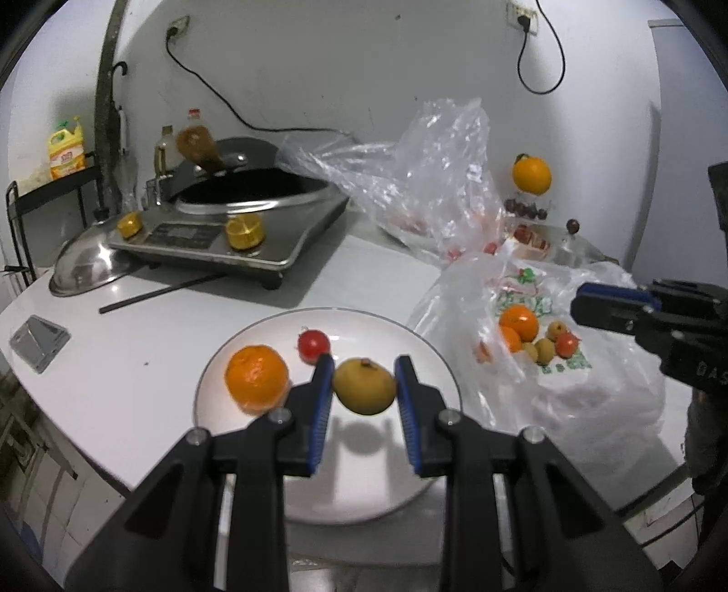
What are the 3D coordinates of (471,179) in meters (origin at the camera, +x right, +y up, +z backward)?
(0.171, 0.180, -0.389)

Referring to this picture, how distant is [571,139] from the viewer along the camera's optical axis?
51.4 centimetres

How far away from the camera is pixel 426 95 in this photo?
0.532 metres

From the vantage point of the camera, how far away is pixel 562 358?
9.62 inches

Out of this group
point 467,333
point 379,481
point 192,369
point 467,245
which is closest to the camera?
point 379,481

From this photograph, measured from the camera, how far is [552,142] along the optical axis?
0.534 metres

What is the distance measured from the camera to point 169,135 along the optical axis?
54.2cm

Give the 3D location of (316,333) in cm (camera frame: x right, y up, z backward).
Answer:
(-3.6, -3.0, -21.7)

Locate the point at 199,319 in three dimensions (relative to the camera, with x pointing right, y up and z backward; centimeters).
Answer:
(-17.5, -2.7, -26.3)

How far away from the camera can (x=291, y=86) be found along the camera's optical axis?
53.9 cm

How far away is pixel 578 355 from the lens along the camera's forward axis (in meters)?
0.247

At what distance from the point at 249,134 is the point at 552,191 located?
834 millimetres

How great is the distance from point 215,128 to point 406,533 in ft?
2.870

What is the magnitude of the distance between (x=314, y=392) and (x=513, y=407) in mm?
127

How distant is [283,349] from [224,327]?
0.084m

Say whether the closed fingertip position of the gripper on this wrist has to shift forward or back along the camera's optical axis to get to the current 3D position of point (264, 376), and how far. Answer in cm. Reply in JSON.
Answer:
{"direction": "forward", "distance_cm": 2.9}

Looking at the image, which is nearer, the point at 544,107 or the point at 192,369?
the point at 192,369

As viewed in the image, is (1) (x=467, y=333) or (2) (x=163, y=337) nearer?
(1) (x=467, y=333)

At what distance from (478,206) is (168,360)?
1.477 feet

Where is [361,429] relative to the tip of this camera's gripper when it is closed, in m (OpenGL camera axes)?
(-0.001, -0.056, -0.042)

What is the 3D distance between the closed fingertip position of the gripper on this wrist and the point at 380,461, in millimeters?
72

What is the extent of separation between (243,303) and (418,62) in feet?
2.148

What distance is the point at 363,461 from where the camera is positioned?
15.0 cm

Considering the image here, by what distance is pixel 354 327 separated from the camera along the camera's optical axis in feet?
0.783

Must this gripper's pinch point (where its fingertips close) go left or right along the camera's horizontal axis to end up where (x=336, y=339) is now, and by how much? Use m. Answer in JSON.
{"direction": "left", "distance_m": 0.023}

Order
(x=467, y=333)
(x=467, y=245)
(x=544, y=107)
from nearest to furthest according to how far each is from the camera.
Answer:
(x=467, y=333)
(x=467, y=245)
(x=544, y=107)

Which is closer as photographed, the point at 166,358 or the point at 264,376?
the point at 264,376
